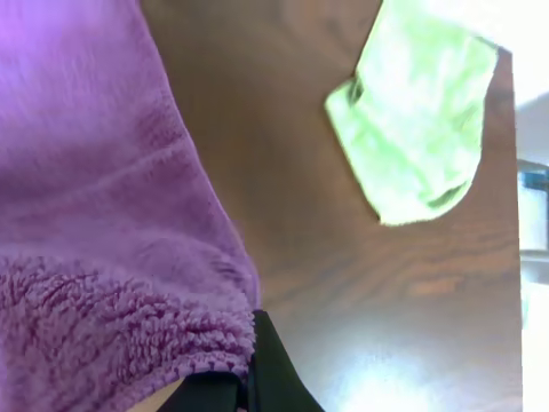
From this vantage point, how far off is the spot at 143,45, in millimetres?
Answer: About 247 millimeters.
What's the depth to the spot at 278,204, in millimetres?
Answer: About 326 millimeters.
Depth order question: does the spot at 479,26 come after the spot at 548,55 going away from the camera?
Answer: No.
